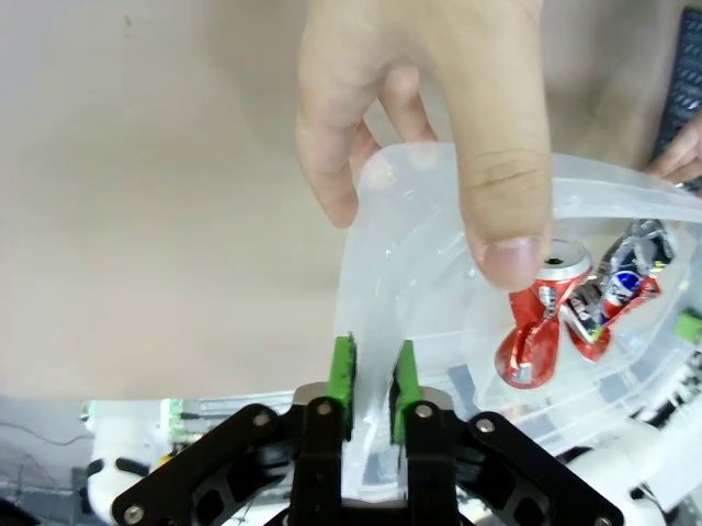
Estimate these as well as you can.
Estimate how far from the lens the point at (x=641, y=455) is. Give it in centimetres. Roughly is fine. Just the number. 53
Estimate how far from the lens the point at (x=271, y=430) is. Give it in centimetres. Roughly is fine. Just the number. 10
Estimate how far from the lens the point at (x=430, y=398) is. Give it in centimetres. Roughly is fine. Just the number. 11
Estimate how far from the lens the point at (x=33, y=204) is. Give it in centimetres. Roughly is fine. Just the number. 27
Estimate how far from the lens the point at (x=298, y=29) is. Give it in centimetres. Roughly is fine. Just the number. 26
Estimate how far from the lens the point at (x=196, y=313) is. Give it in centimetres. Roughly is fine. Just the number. 39
